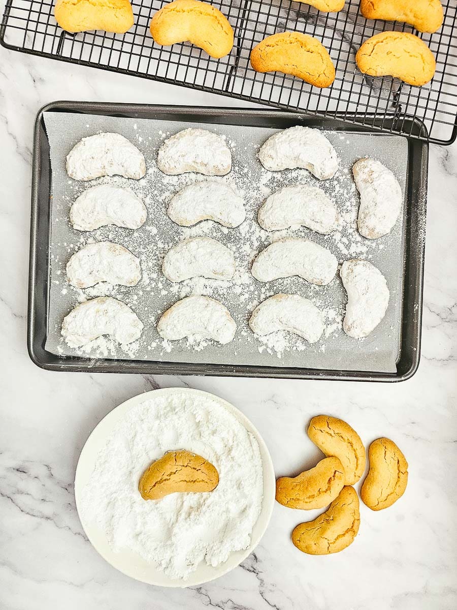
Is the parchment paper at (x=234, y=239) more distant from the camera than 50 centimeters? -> yes
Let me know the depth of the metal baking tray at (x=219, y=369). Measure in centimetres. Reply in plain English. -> It's about 74.8 centimeters away.
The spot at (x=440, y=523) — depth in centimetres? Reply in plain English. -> 78.4 centimeters.
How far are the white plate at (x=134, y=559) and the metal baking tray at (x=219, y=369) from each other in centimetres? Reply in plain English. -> Close to 21.2 centimeters.
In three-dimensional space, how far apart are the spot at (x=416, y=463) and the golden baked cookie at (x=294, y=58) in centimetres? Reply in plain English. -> Looks like 43.4 centimeters.
